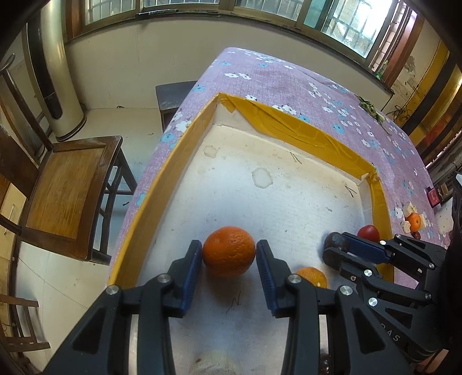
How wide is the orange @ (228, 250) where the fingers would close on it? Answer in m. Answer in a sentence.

To grasp the orange @ (228, 250), the gripper must open about 0.034 m.

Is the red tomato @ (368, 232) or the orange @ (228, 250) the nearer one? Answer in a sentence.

Comparing the red tomato @ (368, 232) and the orange @ (228, 250), the smaller distance from the camera belongs to the orange.

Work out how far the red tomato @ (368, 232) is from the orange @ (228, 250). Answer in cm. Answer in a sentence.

The distance of the red tomato @ (368, 232) from the orange @ (228, 250) is about 15.8 cm.

